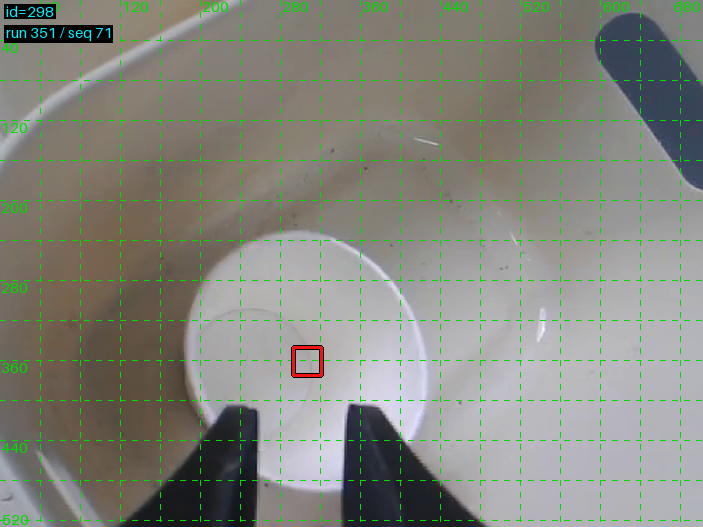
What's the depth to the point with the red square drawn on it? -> ~25.5 centimeters
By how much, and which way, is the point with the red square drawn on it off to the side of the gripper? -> Right by 0.2 centimeters
